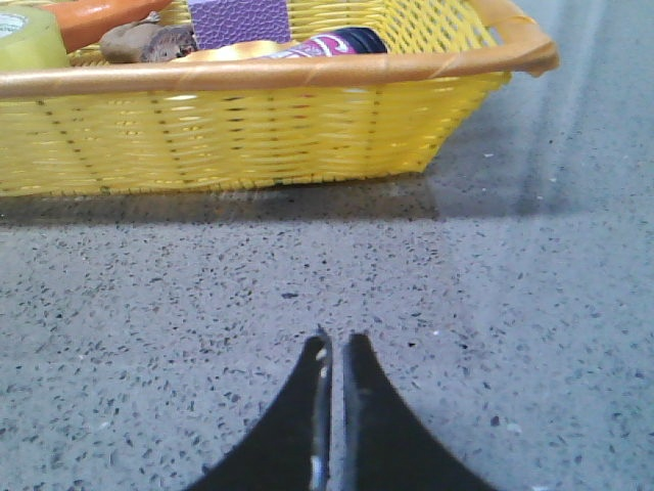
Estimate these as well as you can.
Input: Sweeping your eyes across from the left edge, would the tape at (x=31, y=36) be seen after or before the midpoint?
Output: before
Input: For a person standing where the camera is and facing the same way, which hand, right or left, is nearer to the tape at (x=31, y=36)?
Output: left
